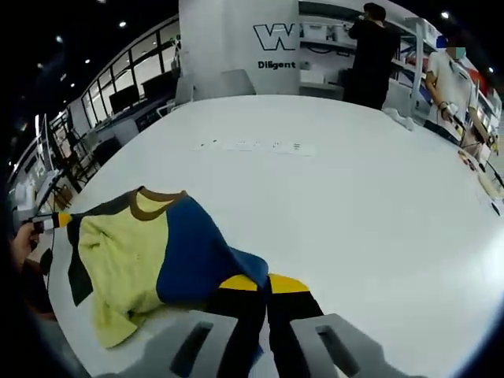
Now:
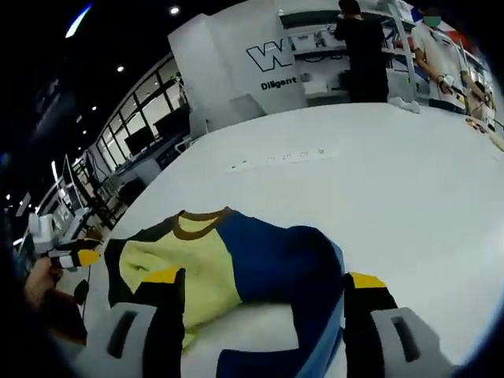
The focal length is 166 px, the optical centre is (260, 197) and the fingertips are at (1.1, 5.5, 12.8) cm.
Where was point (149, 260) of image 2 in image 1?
[103, 237]
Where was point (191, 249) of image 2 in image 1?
[139, 231]
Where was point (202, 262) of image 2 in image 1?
[145, 247]
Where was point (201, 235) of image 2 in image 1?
[152, 217]
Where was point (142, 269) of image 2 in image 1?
[95, 247]
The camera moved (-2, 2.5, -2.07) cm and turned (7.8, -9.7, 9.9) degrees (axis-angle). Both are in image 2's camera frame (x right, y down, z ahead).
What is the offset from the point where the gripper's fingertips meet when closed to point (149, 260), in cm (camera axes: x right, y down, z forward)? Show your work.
Match in image 1: (103, 237)
Lens distortion: too large to triangulate
Depth by eye ~ 23.3 cm
Right of the camera ~ -20.0 cm
Down from the camera ~ 11.3 cm
Offset = (right, down, depth) - fingertips = (-20.0, 11.3, 23.3) - (1.1, 5.5, 12.8) = (-21.1, 5.8, 10.5) cm
Between the fingers? no
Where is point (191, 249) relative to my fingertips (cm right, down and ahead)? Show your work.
Match in image 1: (139, 231)
Lens distortion: too large to triangulate
Depth by eye ~ 22.2 cm
Right of the camera ~ -10.2 cm
Down from the camera ~ 7.7 cm
Offset = (right, down, depth) - fingertips = (-10.2, 7.7, 22.2) - (1.1, 5.5, 12.8) = (-11.3, 2.2, 9.4) cm
Between the fingers? no
